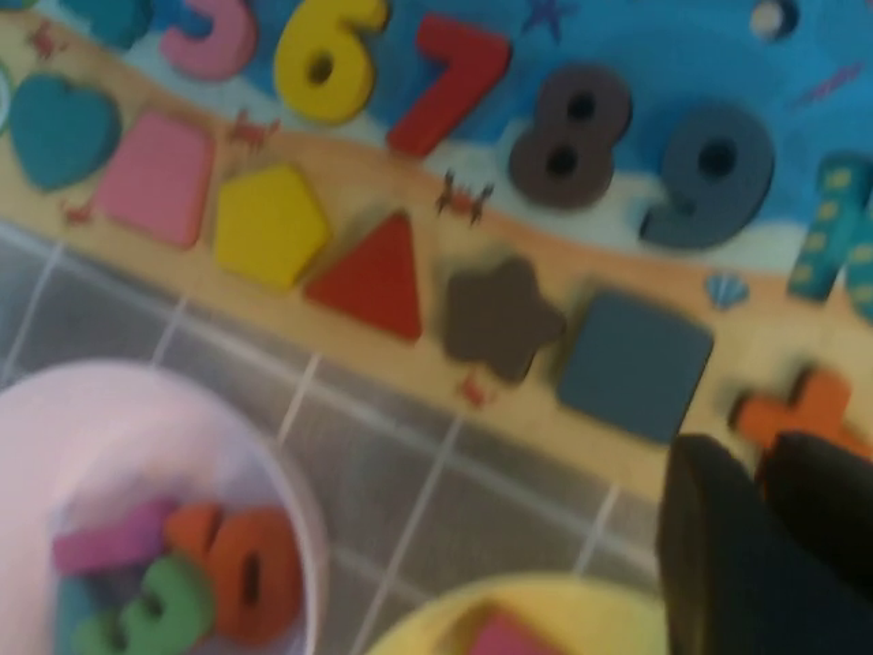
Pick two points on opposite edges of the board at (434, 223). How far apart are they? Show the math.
Actual span ~ 9.1 cm
Opposite edges: (369, 374), (491, 94)
Apparent span = sqrt((491 - 369)**2 + (374 - 94)**2) = 305 px
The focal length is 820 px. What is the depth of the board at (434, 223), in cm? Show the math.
Distance = focal length * actual span / apparent span = 820 * 9.1 / 305 = 24.5 cm
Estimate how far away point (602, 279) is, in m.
0.24
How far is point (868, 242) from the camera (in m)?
0.22
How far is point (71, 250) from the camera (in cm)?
27.8
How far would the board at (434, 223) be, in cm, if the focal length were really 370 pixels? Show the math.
Distance = focal length * actual span / apparent span = 370 * 9.1 / 305 = 11.0 cm
